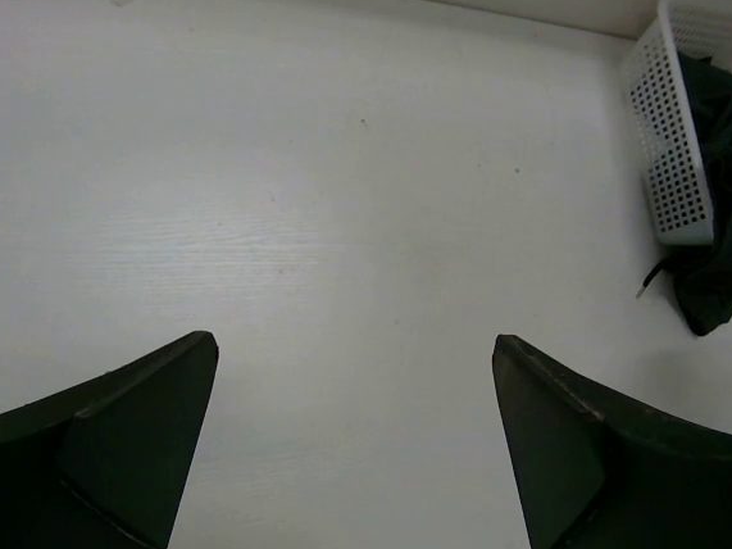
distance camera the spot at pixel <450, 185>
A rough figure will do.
588 millimetres

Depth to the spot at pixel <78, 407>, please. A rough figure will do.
88 millimetres

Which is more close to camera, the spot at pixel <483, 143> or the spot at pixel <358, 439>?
the spot at pixel <358, 439>

